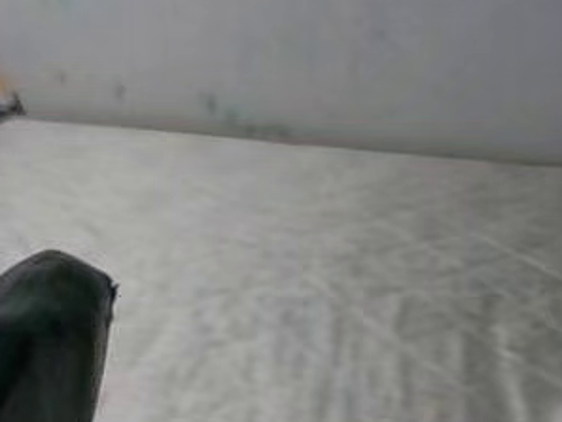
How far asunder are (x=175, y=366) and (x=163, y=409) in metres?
0.068

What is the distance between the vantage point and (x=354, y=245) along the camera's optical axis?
102.9cm

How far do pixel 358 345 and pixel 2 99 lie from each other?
99.1 cm

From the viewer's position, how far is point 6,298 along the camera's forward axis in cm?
8.0

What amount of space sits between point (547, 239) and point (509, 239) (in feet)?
0.170

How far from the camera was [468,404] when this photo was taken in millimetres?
732

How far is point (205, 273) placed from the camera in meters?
0.958

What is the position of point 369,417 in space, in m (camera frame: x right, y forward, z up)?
(0.083, 0.713, -0.195)

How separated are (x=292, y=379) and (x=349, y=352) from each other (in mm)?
76

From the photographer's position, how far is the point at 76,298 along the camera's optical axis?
0.290 ft

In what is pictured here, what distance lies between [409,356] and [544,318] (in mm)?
181

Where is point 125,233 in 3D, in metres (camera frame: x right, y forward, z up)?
(-0.212, 1.057, -0.032)

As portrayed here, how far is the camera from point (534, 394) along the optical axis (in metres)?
0.744

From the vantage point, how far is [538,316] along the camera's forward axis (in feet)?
2.854

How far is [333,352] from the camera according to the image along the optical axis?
2.639ft

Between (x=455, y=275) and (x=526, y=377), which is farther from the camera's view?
(x=455, y=275)

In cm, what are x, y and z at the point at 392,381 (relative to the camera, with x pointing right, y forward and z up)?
(11.2, 76.1, -17.1)

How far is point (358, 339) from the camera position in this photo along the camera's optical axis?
826mm

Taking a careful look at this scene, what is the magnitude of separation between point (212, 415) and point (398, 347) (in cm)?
22.0
